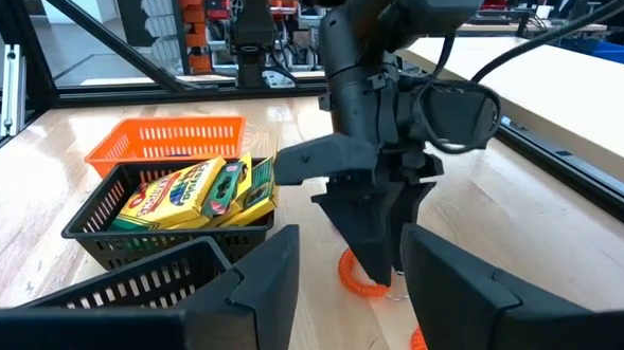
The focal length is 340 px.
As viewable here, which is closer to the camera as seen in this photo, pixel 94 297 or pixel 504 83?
pixel 94 297

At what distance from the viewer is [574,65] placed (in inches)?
13.25

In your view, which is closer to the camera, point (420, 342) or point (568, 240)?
point (420, 342)

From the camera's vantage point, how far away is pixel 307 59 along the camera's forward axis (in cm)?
226.2

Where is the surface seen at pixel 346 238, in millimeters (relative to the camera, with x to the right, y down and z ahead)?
(25, 45, 244)

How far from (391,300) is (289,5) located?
212.3cm

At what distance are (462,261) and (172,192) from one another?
26.7cm

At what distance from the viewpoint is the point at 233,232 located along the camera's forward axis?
10.24 inches

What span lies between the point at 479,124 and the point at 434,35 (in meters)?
0.061

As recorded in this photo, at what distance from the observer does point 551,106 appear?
0.757ft

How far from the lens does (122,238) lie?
0.840 feet

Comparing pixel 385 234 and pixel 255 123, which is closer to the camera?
pixel 385 234

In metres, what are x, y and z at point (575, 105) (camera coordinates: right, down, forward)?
(0.184, -0.049, 0.234)

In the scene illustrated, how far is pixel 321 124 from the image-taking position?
574 mm

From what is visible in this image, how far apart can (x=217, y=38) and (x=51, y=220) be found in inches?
87.52

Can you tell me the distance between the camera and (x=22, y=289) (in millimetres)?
274

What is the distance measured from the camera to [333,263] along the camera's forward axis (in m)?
0.304

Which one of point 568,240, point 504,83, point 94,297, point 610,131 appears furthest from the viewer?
point 568,240

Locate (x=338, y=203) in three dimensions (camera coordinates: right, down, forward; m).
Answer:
(0.019, 0.020, 0.240)

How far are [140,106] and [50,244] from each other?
1.212 feet

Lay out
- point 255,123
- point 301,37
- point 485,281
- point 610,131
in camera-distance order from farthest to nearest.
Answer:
point 301,37 → point 255,123 → point 610,131 → point 485,281

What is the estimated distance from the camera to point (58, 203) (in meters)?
0.373

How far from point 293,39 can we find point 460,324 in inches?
91.10
